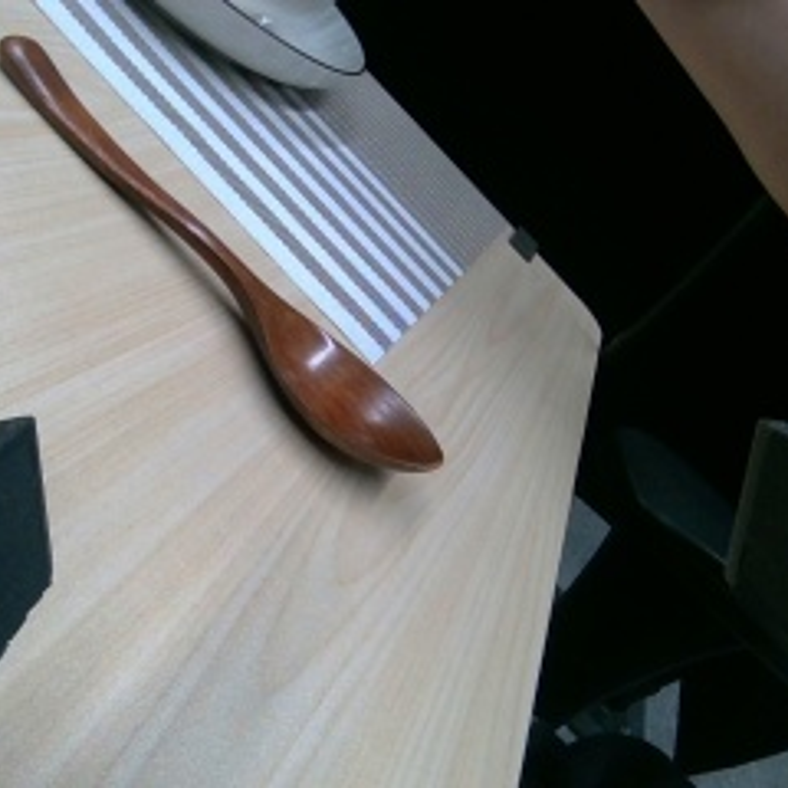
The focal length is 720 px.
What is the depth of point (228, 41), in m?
0.309
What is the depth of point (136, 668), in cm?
13.1
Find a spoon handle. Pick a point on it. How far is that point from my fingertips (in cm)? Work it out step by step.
Where the fingertips would meet: at (386, 441), depth ≈ 11.4 cm
Spoon handle: at (27, 64), depth ≈ 21.6 cm
Ahead = object depth − fingertip depth = 21.6 − 11.4 = 10.2 cm
Right of the fingertips ≈ -10.0 cm
Down from the fingertips ≈ -10.9 cm
Total distance = √(ahead² + right² + down²) = √(10.2² + (-10.0)² + (-10.9)²) = 18.0 cm
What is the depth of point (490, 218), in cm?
48.6
